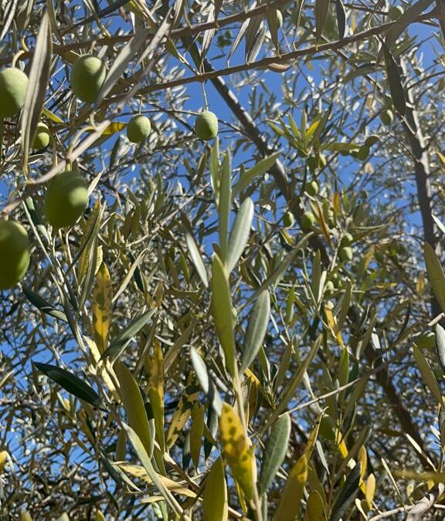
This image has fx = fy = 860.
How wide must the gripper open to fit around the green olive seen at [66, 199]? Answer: I'd say 1.9 cm.
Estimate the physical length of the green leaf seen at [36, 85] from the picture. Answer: around 6.5 cm
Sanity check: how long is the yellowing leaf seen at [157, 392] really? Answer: 5.1 cm, roughly.
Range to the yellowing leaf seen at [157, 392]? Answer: Approximately 39.8 cm.
